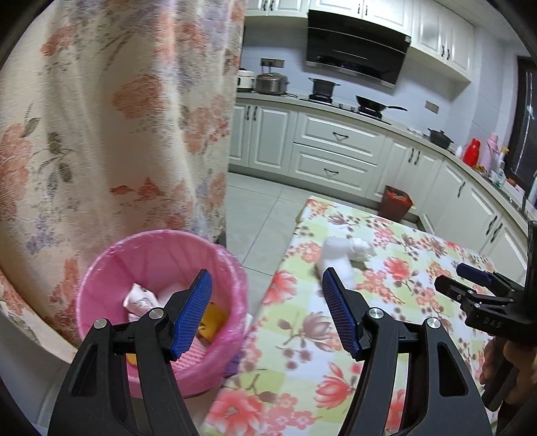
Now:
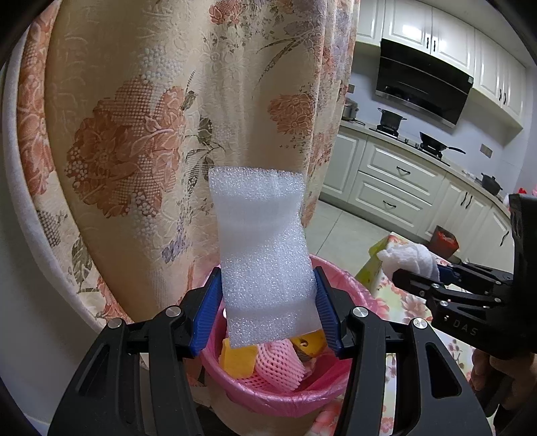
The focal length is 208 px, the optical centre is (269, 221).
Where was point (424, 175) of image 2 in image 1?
[363, 137]
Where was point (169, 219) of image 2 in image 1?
[26, 220]
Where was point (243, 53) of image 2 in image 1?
[77, 65]
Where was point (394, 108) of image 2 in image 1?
[327, 76]
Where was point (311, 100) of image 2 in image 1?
[153, 79]
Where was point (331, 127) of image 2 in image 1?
[223, 100]
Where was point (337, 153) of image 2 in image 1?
[269, 128]
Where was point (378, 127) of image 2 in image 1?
[311, 97]
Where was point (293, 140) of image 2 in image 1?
[142, 122]
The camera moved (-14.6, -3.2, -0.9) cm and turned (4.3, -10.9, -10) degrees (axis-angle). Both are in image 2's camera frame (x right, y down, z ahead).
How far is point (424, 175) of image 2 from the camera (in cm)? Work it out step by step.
Same point in image 1: (363, 137)
Lens distortion: too large to triangulate
Estimated depth ≈ 131.2 cm
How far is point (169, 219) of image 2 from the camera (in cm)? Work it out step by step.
Same point in image 1: (26, 220)
Lens distortion: too large to triangulate
Estimated depth ≈ 15.1 cm
